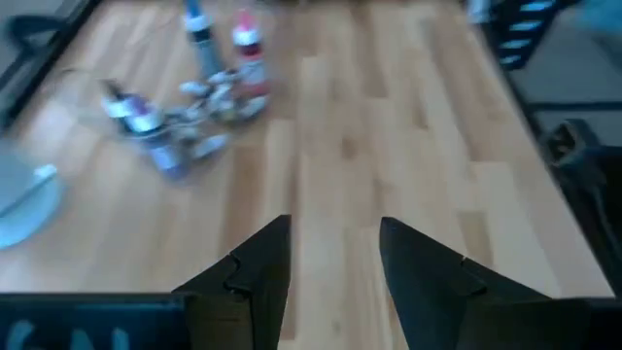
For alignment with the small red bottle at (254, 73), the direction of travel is left.
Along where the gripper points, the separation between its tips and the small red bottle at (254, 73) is 15.0 inches.
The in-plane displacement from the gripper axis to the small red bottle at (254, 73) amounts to 3.8 inches to the left and 1.6 inches up.
